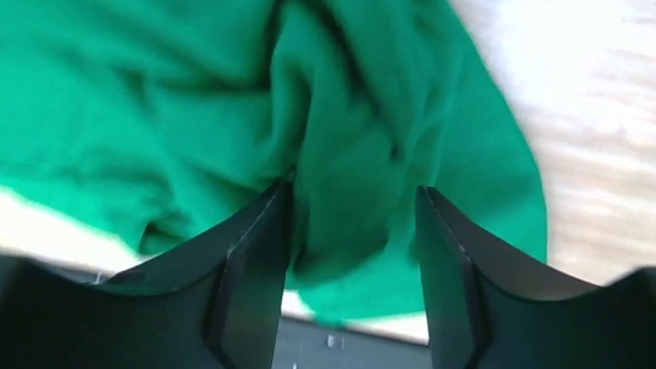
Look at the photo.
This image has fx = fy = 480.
[request] Along the approach axis only, how far from the fingertips to the green cloth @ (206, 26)? Round it.
[reply] 4 cm.
[request] Work out how far left or right the green cloth is from the claw. Round it.
[reply] Left 5 cm.
